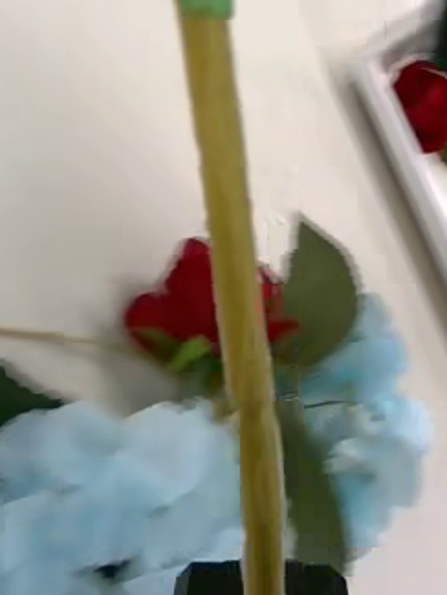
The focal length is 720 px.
> The point at (334, 59) is how far from the camera? Use a full sentence.
The distance between the camera and the point at (334, 59) comes out to 662 mm.
> Tell me how far into the scene the point at (127, 143) sits, measured from the camera. Use a full sentence.
The photo places the point at (127, 143) at a depth of 445 mm.
> Determine whether the point at (162, 573) is positioned farther from the camera than the point at (10, 279). Write 1 for yes and 0 for no.
0
